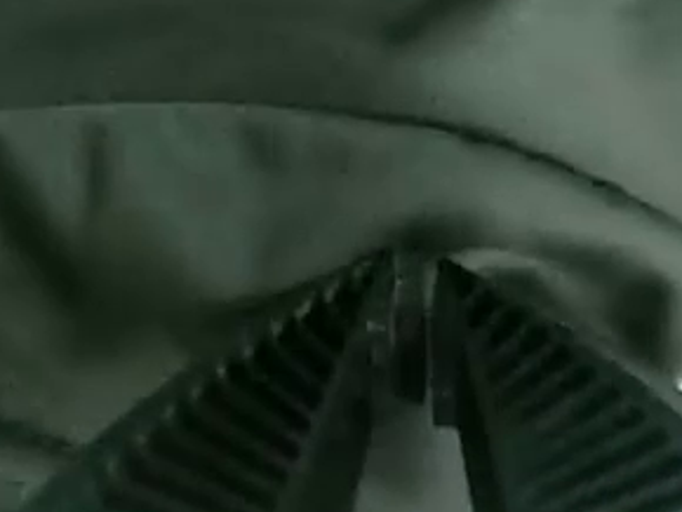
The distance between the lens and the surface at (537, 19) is 14 centimetres.
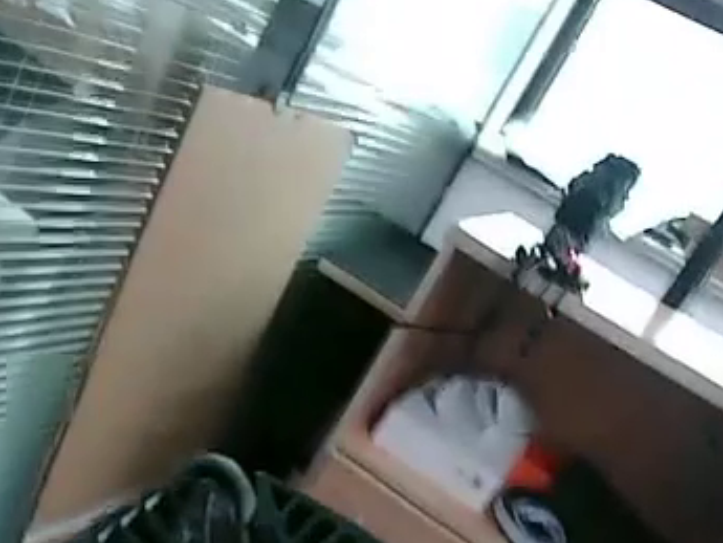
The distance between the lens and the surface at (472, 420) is 163 centimetres.
